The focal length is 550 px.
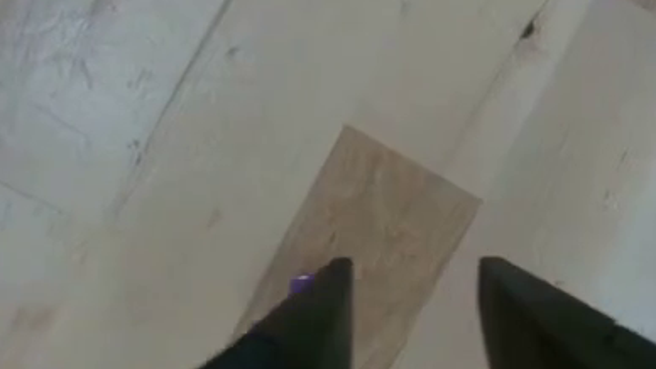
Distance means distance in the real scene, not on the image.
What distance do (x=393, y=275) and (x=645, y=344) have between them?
0.304ft

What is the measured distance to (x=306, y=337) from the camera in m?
0.072

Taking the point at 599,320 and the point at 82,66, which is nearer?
the point at 599,320

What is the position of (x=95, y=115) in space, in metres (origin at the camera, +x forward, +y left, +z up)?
(0.145, 0.059, 0.018)

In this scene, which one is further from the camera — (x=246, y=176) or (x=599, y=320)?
(x=246, y=176)

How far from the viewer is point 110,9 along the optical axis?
0.142 metres

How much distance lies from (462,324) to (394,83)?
0.073 m

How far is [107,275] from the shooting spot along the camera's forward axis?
0.491 ft

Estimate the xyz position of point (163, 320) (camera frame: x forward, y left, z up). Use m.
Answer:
(0.152, 0.044, -0.037)

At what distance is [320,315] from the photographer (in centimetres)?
7.8

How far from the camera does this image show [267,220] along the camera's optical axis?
15.2 cm

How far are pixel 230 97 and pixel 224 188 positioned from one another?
0.080 ft

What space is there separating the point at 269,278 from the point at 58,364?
0.060 metres

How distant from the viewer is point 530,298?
0.083 metres

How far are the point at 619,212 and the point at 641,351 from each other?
10.9cm

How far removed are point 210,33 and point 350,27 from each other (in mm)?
37

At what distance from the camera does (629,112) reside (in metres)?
0.158

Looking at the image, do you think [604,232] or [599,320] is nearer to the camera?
[599,320]

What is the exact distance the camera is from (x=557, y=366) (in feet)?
0.231

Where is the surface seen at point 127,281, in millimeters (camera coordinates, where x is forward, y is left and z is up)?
(150, 53, -26)

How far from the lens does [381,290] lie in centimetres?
15.7
